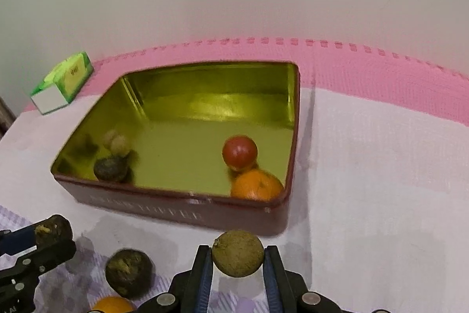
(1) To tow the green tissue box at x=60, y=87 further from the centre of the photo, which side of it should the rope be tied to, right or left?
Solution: left
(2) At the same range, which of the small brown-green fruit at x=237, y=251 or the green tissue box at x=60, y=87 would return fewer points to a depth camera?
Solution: the small brown-green fruit
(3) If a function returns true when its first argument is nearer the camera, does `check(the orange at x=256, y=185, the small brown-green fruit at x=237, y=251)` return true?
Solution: no
